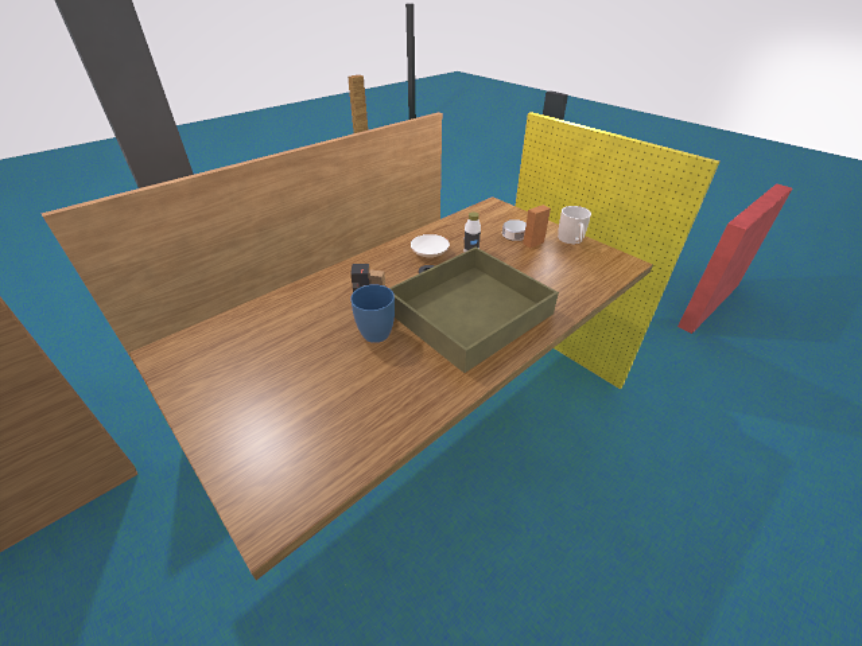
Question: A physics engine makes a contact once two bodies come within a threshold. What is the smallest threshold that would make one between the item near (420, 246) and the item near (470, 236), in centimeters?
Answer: about 4.6 cm

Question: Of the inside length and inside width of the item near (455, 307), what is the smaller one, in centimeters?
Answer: about 27.0 cm

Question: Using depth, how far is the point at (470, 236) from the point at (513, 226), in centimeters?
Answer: about 18.8 cm

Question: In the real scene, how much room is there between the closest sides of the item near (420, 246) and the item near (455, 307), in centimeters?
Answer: about 8.6 cm

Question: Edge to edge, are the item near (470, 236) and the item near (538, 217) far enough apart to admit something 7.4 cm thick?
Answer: yes

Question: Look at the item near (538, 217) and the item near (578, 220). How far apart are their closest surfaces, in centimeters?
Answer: about 5.2 cm

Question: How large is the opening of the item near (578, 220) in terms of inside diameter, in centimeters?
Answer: about 8.3 cm

